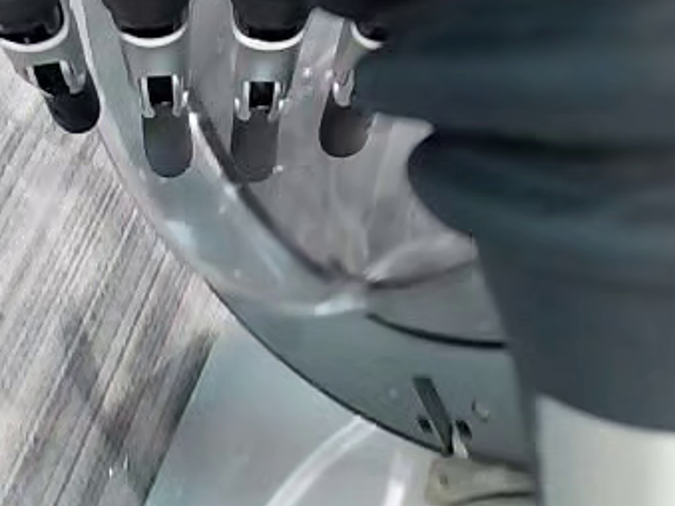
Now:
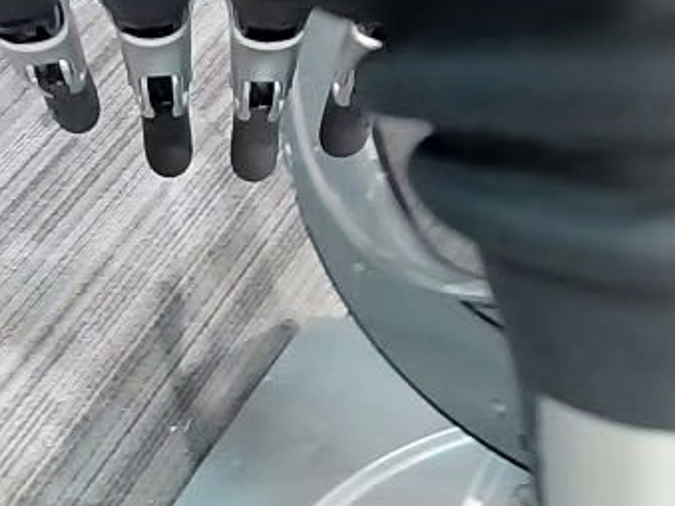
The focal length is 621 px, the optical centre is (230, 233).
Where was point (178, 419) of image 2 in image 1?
[114, 460]
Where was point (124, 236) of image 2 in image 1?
[10, 291]
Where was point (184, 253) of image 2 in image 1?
[79, 293]
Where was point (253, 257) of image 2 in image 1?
[153, 278]
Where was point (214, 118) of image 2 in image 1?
[77, 146]
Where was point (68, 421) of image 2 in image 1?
out of view
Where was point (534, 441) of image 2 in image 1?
on the gripper
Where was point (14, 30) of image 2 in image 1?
on the gripper
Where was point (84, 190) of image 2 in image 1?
out of view
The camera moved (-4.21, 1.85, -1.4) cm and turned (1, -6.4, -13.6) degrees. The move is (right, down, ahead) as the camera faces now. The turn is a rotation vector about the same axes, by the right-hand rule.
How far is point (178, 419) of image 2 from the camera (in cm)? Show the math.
Match in image 1: (114, 460)
Lens distortion: small
Without the rotation = (114, 460) rotated by (-1, 6.4, 13.6) degrees = (133, 443)
Disparity in x = 133 - 178 = -45 px
Pixels from centre = 133 - 230 = -97 px
Depth = (focal length * move right - pixels from centre * move ahead) / disparity = (621 * (-4.21) - (-97) * (-1.4)) / (-45) = (-2614.41 - 135.8) / (-45) = -2750.21 / (-45) = 61.1 cm
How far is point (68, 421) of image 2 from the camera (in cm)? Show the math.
Match in image 1: out of view, so can't triangulate
Depth ~ 57.7 cm
